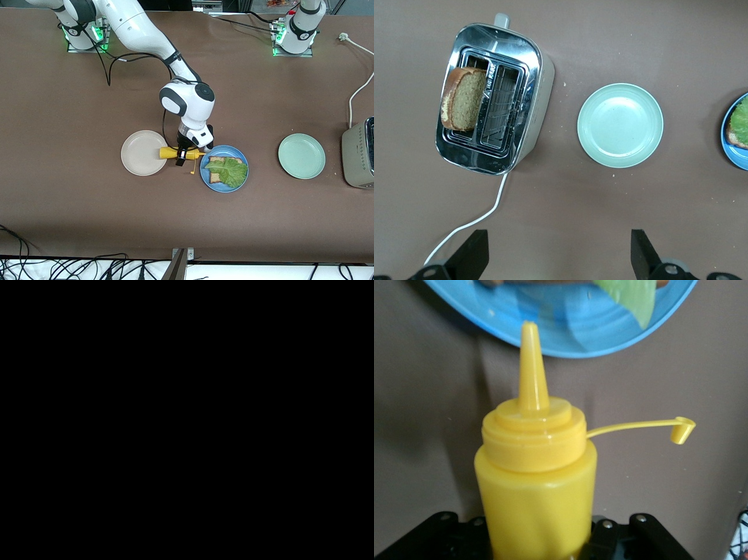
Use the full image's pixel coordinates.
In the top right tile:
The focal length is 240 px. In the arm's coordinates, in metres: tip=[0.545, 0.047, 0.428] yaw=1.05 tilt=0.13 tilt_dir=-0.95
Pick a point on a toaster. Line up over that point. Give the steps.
Toaster: pixel (492, 97)
Spot straight below the gripper: (581, 132)
Error right in the picture ≈ -0.142 m
Error up in the picture ≈ 0.089 m
Picture right, in the arm's axes = (cos(yaw), sin(yaw)) = (cos(1.05), sin(1.05)) = (0.498, 0.867)
Picture up, in the arm's axes = (-sin(yaw), cos(yaw)) = (-0.867, 0.498)
Move = error right × picture right + error up × picture up = -0.142 × (0.498, 0.867) + 0.089 × (-0.867, 0.498) = (-0.148, -0.079) m
New position = tip + move = (0.545, 0.047) + (-0.148, -0.079) = (0.397, -0.032) m
Length of the move = √((-0.148)² + (-0.079)²) = 0.168 m
Lined up before moving (within 0.02 m)? 0.168 ≥ 0.02, so no
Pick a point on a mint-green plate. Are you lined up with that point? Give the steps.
Mint-green plate: pixel (621, 125)
Spot straight below the gripper: (581, 132)
Error right in the picture ≈ 0.097 m
Error up in the picture ≈ 0.014 m
Picture right, in the arm's axes = (cos(yaw), sin(yaw)) = (cos(1.05), sin(1.05)) = (0.498, 0.867)
Picture up, in the arm's axes = (-sin(yaw), cos(yaw)) = (-0.867, 0.498)
Move = error right × picture right + error up × picture up = 0.097 × (0.498, 0.867) + 0.014 × (-0.867, 0.498) = (0.036, 0.091) m
New position = tip + move = (0.545, 0.047) + (0.036, 0.091) = (0.581, 0.138) m
Length of the move = √(0.036² + 0.091²) = 0.098 m
Lined up (within 0.02 m)? 0.098 ≥ 0.02, so no
